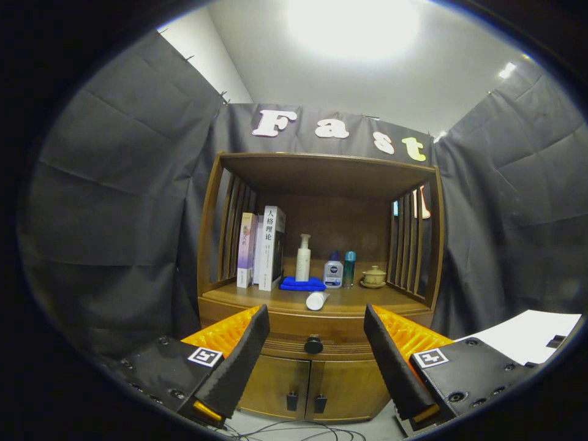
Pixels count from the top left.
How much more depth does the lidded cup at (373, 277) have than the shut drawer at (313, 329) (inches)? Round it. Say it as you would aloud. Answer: Ten inches.
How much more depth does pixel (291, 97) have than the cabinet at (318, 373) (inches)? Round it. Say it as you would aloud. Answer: Sixty-three inches.
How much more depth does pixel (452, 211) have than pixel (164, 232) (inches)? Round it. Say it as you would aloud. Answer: Eight inches.
